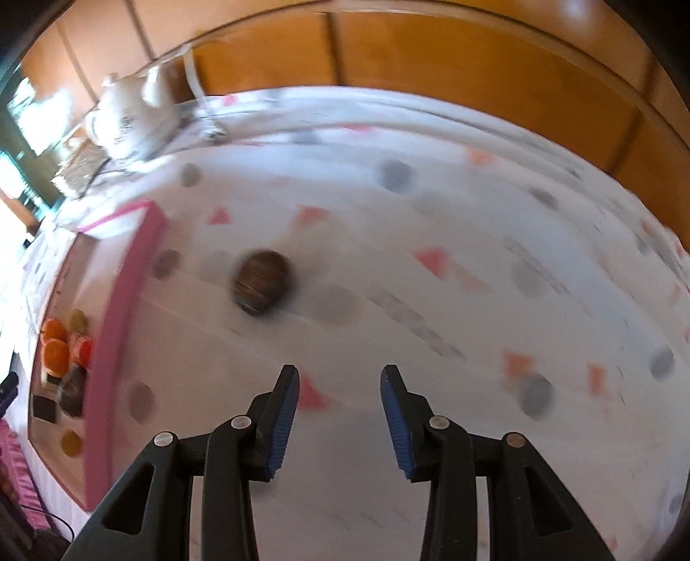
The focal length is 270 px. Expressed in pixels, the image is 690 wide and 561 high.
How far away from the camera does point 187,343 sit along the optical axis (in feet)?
0.543

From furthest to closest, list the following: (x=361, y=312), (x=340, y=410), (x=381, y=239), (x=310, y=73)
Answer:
(x=310, y=73), (x=381, y=239), (x=361, y=312), (x=340, y=410)

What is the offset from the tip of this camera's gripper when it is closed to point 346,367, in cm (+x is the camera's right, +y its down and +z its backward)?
(0.3, 0.3, -2.4)

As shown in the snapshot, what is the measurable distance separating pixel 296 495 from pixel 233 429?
8.8 centimetres

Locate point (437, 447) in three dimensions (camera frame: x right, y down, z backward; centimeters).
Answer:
(2.8, 4.3, -6.5)

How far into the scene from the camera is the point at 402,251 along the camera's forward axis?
0.599 ft

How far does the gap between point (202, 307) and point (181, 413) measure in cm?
7.9

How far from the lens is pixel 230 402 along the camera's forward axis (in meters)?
0.147

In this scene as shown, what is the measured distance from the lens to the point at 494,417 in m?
0.128

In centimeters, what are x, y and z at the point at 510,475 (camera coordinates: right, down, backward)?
(4.4, 4.5, -4.7)

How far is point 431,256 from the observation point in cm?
17.9

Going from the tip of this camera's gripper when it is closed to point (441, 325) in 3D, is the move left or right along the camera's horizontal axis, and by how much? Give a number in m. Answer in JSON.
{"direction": "right", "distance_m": 0.063}

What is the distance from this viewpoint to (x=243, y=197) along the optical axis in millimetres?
219

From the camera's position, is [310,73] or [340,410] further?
[310,73]

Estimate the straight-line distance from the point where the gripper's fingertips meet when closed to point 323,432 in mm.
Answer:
41

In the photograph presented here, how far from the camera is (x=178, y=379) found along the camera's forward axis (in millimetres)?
154

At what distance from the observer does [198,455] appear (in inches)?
2.49

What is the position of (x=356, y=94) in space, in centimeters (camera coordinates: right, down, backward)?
(2.1, -25.3, -25.1)

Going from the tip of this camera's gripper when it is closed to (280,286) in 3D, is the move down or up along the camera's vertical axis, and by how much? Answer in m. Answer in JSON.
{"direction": "up", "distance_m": 0.045}

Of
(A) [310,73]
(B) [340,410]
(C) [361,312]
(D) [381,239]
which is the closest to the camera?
(B) [340,410]

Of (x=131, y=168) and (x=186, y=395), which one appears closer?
(x=186, y=395)

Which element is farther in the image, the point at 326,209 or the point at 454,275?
the point at 326,209

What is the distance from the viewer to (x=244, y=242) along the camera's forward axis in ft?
0.650

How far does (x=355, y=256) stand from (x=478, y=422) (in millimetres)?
136

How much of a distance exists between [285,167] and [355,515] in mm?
277

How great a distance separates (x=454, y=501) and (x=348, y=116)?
32.6 cm

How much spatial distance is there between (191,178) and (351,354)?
0.833 feet
